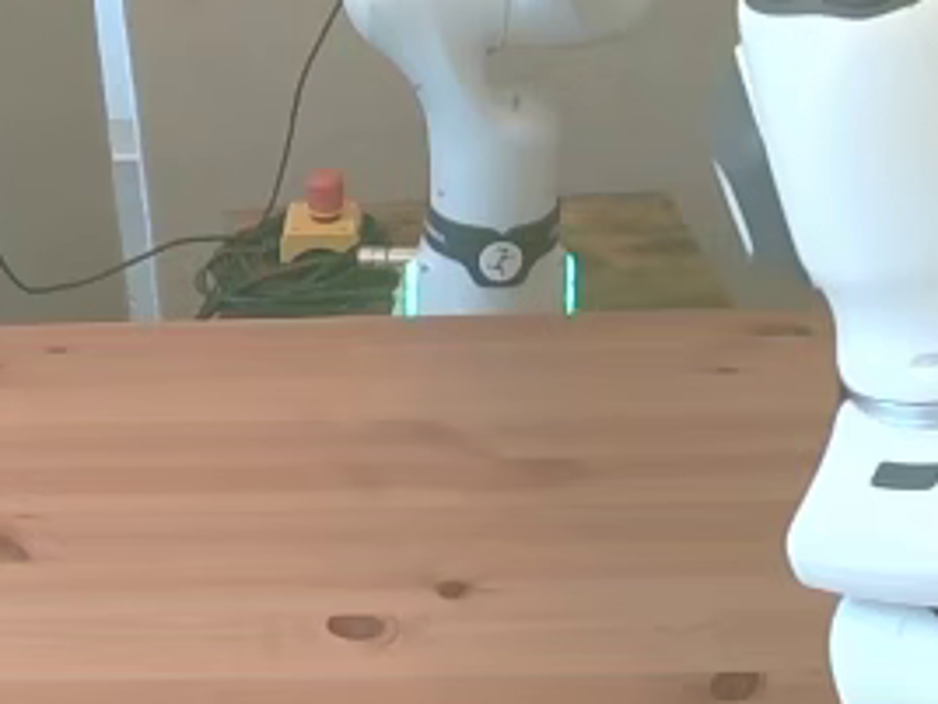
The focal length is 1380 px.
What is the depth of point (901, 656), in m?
0.404
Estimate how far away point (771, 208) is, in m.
0.454
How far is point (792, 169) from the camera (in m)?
0.405
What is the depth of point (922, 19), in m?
0.367
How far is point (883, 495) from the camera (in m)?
0.411
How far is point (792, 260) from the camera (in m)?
0.460
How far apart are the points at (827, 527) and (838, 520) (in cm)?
0.4
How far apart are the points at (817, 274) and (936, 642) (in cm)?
11.4
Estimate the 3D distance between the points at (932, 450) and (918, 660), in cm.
6.2
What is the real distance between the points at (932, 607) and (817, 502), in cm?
4.6
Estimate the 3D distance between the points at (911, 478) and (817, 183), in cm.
9.2
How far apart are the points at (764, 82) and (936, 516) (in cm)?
13.5
